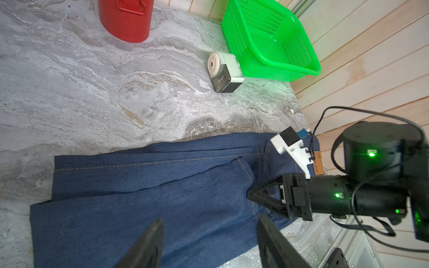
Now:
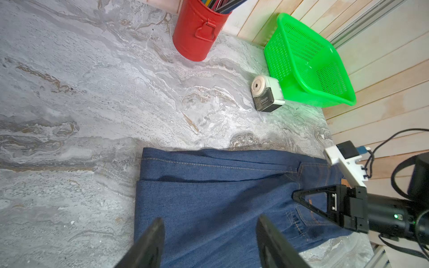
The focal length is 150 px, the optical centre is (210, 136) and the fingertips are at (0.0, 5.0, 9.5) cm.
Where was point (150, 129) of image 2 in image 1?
[74, 130]
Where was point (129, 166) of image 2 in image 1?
[46, 180]
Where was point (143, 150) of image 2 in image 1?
[54, 160]
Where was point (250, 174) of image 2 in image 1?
[209, 163]
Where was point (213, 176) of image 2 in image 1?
[164, 173]
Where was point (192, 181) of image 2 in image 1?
[136, 183]
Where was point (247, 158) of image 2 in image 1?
[205, 146]
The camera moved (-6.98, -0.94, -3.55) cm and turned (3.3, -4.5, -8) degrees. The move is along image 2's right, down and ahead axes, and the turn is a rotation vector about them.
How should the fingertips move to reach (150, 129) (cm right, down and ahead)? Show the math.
Match in image 1: (74, 130)
Lens distortion: small
Without the rotation = (74, 130) rotated by (-3.3, 4.5, 8) degrees = (96, 122)
Shift in x = 96 - 150 = -54 px
Pixels from centre = 96 - 210 = -114 px
Depth = (focal length * move right - pixels from centre * move ahead) / shift = (150 * (-6.98) - (-114) * (-3.55)) / (-54) = (-1047 - 404.7) / (-54) = -1451.7 / (-54) = 26.9 cm
Right of the camera = (x - centre x) * depth / focal length = (150 - 210) * 26.9 / 150 = -10.8 cm
Down from the camera = (y - centre y) * depth / focal length = (129 - 136) * 26.9 / 150 = -1.3 cm
Offset = (right, down, depth) - fingertips = (-10.8, -1.3, 26.9) - (0.0, 5.0, 9.5) = (-10.8, -6.3, 17.4) cm
If I closed now, would that point be between the fingertips? no
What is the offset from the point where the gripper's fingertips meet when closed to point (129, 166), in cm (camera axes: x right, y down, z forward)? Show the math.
Match in image 1: (46, 180)
Lens distortion: small
Without the rotation = (46, 180) rotated by (-3.3, 4.5, 8) degrees = (63, 165)
Shift in x = 63 - 129 = -66 px
Pixels from centre = 63 - 210 = -147 px
Depth = (focal length * move right - pixels from centre * move ahead) / shift = (150 * (-6.98) - (-147) * (-3.55)) / (-66) = (-1047 - 521.85) / (-66) = -1568.85 / (-66) = 23.8 cm
Right of the camera ≈ -12.8 cm
Down from the camera ≈ 4.4 cm
Offset = (right, down, depth) - fingertips = (-12.8, 4.4, 23.8) - (0.0, 5.0, 9.5) = (-12.8, -0.6, 14.3) cm
If I closed now, would that point be between the fingertips? no
